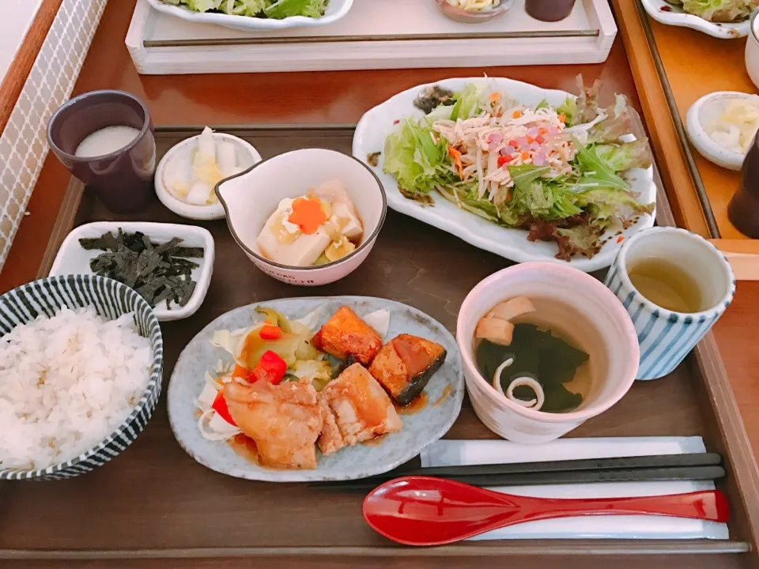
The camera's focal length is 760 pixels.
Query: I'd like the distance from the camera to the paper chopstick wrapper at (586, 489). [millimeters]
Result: 371
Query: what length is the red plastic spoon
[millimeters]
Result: 173
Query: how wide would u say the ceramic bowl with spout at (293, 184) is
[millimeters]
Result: 96
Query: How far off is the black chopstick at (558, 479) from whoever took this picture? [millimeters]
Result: 368
